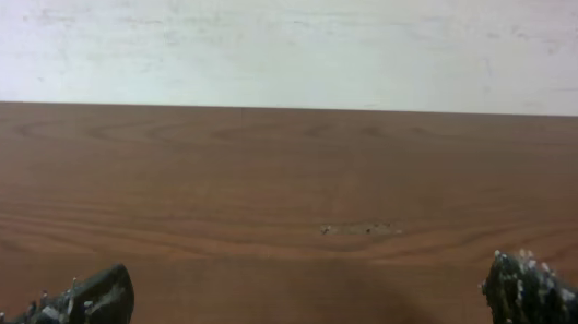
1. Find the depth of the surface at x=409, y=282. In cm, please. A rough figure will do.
Its depth is about 29 centimeters.
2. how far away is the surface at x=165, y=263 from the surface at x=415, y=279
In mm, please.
Best guess: 218 millimeters.
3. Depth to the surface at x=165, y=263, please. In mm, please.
About 314 millimeters from the camera.
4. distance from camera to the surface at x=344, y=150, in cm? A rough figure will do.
About 49 centimeters from the camera.
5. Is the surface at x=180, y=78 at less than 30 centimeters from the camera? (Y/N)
N
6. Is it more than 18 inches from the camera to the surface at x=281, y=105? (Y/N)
Y
